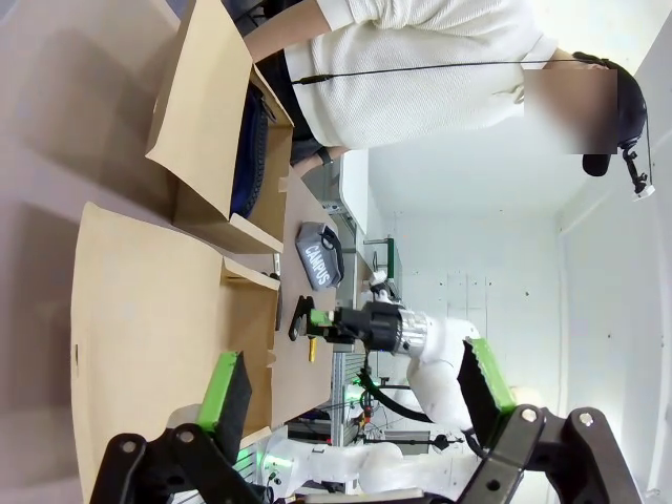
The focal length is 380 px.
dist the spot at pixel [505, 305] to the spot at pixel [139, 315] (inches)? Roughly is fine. 137in.
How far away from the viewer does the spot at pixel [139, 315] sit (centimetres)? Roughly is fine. 29cm.
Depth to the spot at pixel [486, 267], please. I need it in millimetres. 3449mm.
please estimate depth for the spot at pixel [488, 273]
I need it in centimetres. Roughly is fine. 343cm.
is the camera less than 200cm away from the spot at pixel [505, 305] No.
